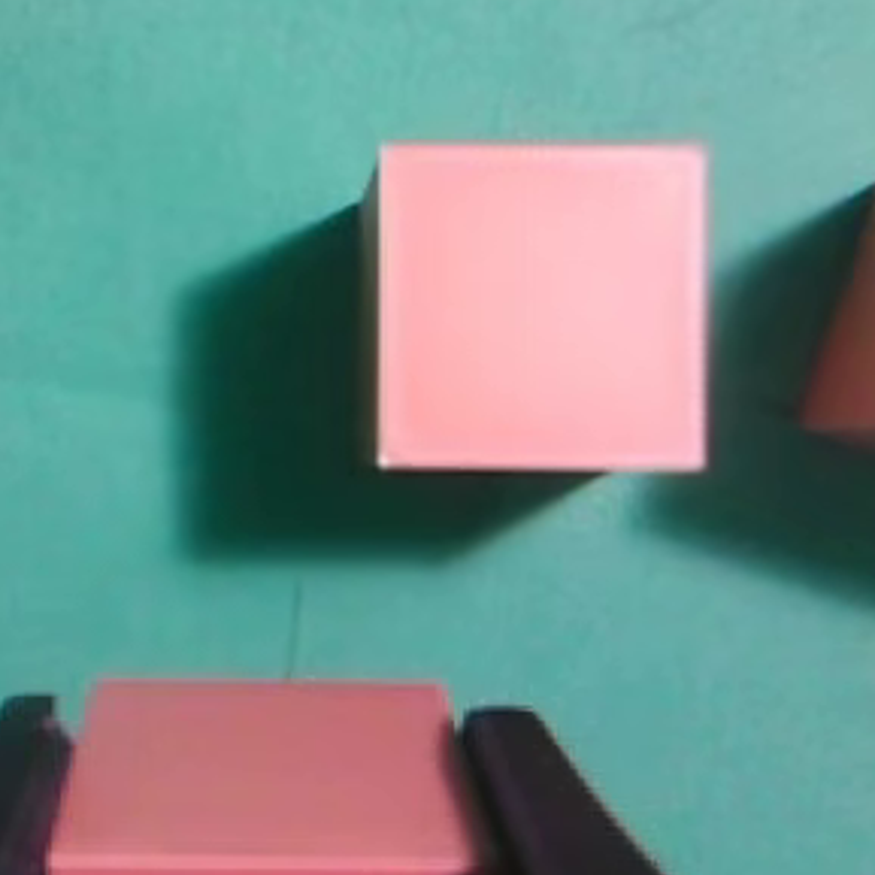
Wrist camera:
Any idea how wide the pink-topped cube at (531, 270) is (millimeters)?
31 millimetres

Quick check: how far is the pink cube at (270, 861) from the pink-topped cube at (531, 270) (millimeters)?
63 millimetres

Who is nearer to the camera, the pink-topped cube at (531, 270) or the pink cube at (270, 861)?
the pink cube

